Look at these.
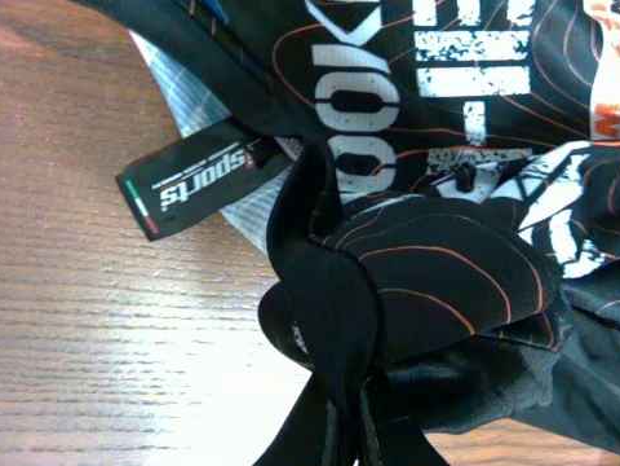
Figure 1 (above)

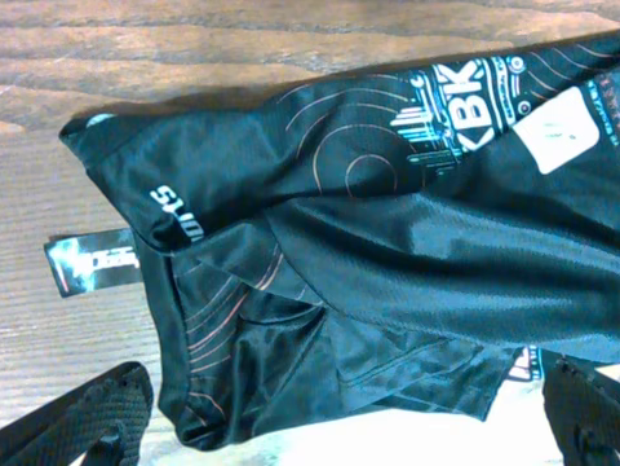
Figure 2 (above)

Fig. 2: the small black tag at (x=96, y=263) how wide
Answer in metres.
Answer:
~0.031 m
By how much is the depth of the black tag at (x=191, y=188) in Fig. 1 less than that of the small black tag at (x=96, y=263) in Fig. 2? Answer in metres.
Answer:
0.079 m
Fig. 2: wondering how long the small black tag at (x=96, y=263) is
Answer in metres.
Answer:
~0.045 m
